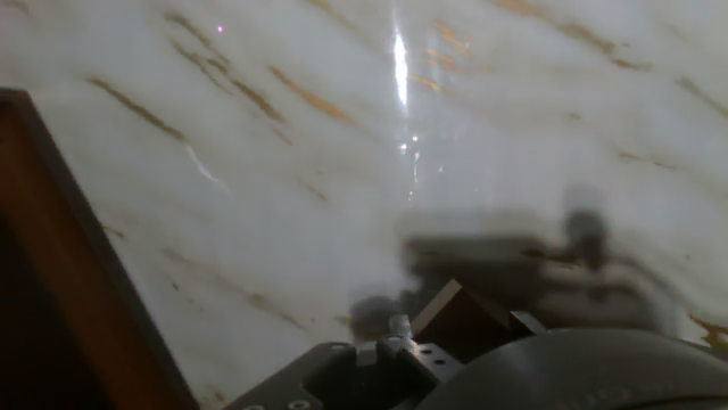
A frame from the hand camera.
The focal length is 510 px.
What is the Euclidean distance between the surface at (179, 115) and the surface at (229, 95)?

1.6 in.

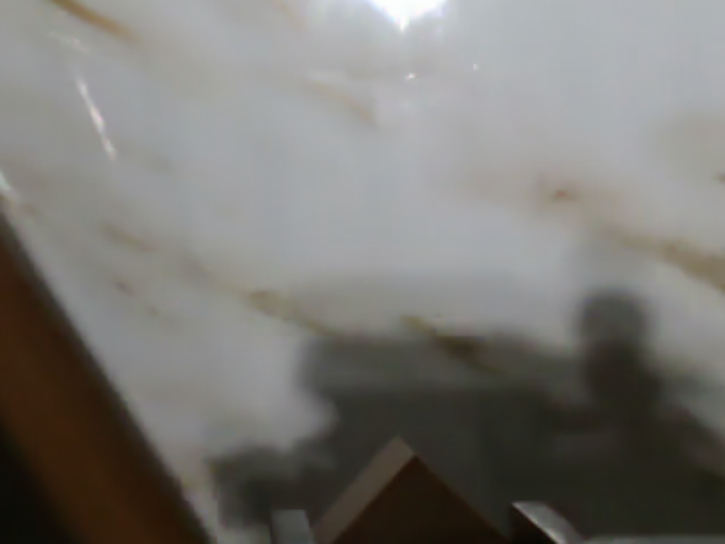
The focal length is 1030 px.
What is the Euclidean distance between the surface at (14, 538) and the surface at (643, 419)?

11.7 in.

